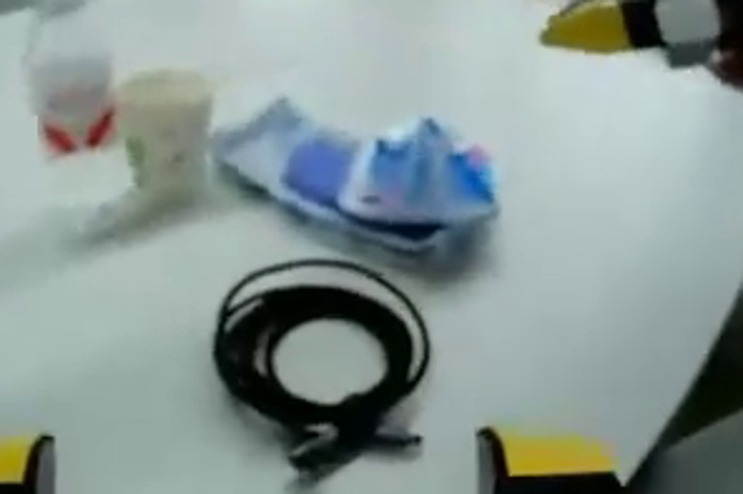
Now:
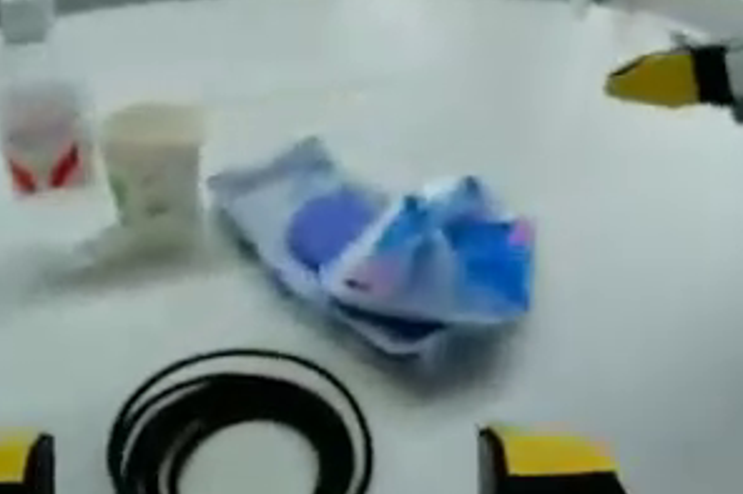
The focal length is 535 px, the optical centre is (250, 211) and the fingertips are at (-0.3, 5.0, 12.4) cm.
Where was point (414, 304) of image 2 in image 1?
[421, 208]
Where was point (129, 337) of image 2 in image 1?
[172, 274]
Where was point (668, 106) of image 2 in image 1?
[601, 52]
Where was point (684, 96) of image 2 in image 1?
[616, 43]
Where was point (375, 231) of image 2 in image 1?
[361, 165]
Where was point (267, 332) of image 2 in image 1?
[297, 252]
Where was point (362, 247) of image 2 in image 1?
[358, 175]
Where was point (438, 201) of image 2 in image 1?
[406, 140]
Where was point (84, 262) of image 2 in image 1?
[105, 223]
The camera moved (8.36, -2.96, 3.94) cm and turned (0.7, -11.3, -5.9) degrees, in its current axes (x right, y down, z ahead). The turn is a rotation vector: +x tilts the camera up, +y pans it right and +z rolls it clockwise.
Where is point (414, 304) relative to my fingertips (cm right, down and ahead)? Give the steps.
Same point in image 1: (421, 208)
Lens distortion: small
With the camera's turn undone = (421, 208) rotated by (-0.7, 11.3, 5.9) degrees = (546, 240)
Disparity in x = 546 - 414 = 132 px
Pixels from centre = 546 - 250 = 296 px
Depth = (focal length × move right - pixels from centre × move ahead) / disparity = (535 × 8.36 - 296 × 3.94) / 132 = (4472.6 - 1166.24) / 132 = 3306.36 / 132 = 25.0 cm
Right of the camera ≈ 8.0 cm
Down from the camera ≈ 4.5 cm
From the fingertips = (right, down, depth) - fingertips = (8.0, 4.5, 25.0) - (-0.3, 5.0, 12.4) = (8.3, -0.5, 12.6) cm
Between the fingers? no
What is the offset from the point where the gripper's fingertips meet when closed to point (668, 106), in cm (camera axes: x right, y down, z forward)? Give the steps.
Same point in image 1: (601, 52)
Lens distortion: large, but it has little effect on this depth
With the camera's turn undone = (601, 52) rotated by (-0.7, 11.3, 5.9) degrees = (793, 81)
Disparity in x = 793 - 668 = 125 px
Pixels from centre = 793 - 250 = 543 px
Depth = (focal length × move right - pixels from centre × move ahead) / disparity = (535 × 8.36 - 543 × 3.94) / 125 = (4472.6 - 2139.42) / 125 = 2333.18 / 125 = 18.7 cm
Right of the camera ≈ 19.3 cm
Down from the camera ≈ -4.8 cm
From the fingertips = (right, down, depth) - fingertips = (19.3, -4.8, 18.7) - (-0.3, 5.0, 12.4) = (19.6, -9.8, 6.3) cm
Between the fingers? no
